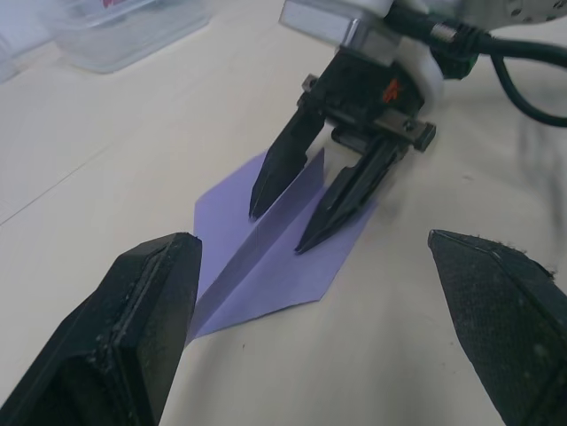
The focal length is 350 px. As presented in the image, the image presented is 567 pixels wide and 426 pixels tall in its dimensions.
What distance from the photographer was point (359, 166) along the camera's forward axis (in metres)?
0.18

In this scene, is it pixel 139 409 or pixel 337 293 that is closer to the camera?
pixel 139 409

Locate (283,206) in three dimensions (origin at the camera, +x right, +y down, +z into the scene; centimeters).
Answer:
(0.0, -0.3, 19.7)

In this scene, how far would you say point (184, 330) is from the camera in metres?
0.08

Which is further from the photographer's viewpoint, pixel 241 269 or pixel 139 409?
pixel 241 269

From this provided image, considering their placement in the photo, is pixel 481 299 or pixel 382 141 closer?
pixel 481 299

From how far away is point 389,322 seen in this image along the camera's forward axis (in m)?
0.15

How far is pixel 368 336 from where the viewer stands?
0.490ft

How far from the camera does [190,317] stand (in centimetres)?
9.0

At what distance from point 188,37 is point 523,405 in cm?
53.4

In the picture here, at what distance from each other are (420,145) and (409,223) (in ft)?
0.14

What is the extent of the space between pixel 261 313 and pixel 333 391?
0.05m

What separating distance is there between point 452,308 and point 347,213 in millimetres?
99

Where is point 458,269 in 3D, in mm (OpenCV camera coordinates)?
(43, 14, 86)

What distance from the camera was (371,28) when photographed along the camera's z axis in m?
0.12

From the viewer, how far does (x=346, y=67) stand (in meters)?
0.18

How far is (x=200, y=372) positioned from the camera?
6.08 inches

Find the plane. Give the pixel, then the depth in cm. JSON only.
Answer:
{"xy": [265, 283], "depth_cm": 17.9}
